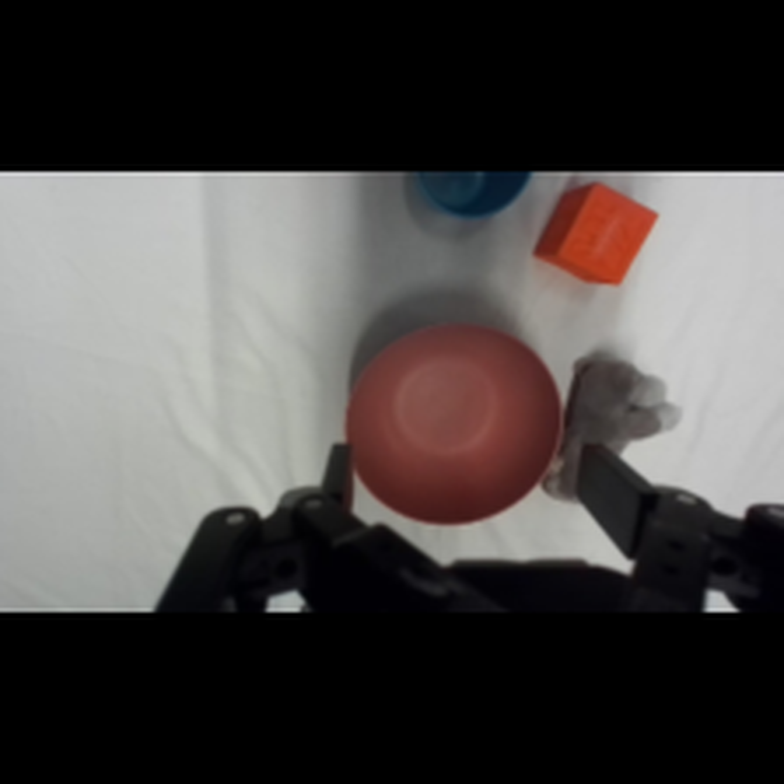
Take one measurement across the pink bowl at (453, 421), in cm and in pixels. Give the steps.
Physical size ≈ 17.6 cm
Opposite edges: (348, 423), (561, 423)
Size in pixels = 561 - 348 = 213 px
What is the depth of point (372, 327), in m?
0.380
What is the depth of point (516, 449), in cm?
38.5
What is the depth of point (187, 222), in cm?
35.1
